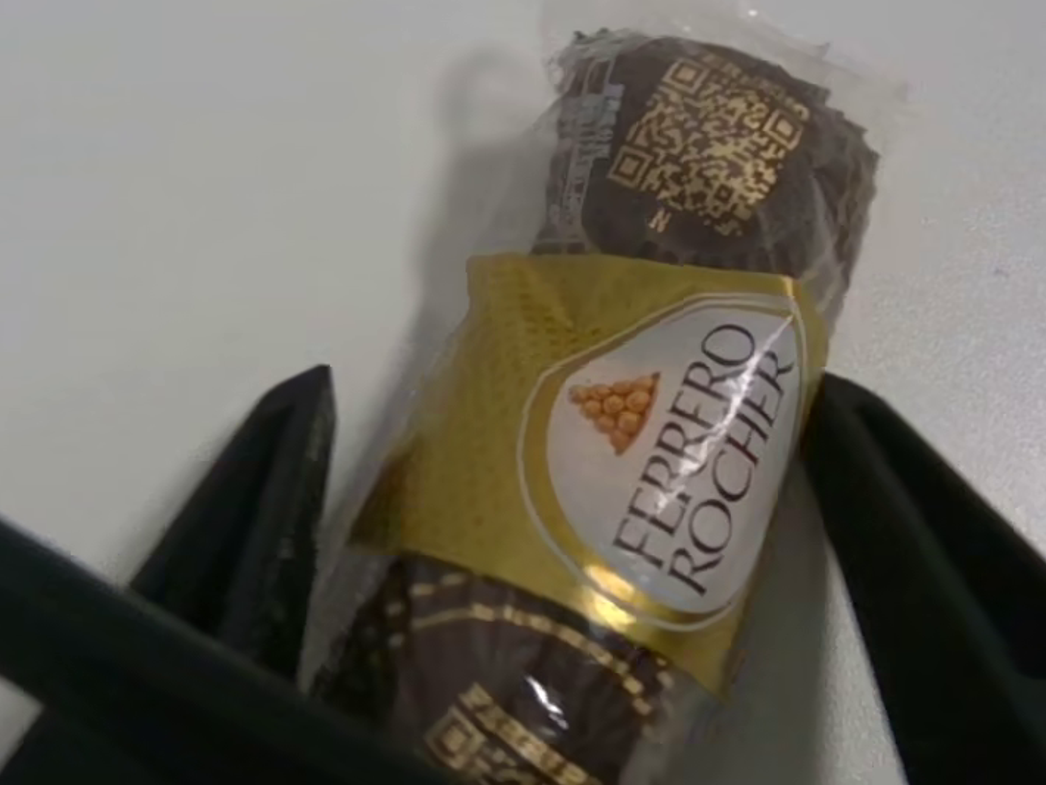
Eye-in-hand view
The gold label at column 590, row 464 has a depth from the camera of 3.7 in.
For the gold label at column 590, row 464, the width is 1.5 in.
The packet at column 563, row 519 lies at roughly 3.6 in from the camera.
